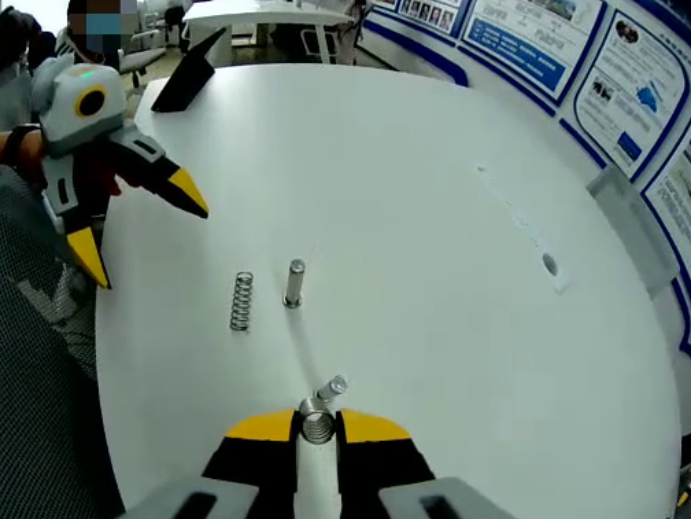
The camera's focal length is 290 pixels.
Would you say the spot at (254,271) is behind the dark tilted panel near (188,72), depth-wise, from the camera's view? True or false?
False

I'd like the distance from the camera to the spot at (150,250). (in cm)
24.8cm

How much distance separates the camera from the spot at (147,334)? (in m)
0.203m

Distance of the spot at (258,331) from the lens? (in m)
0.232m

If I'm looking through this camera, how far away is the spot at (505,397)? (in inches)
9.7in

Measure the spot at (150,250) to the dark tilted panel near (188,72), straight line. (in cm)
38.8cm

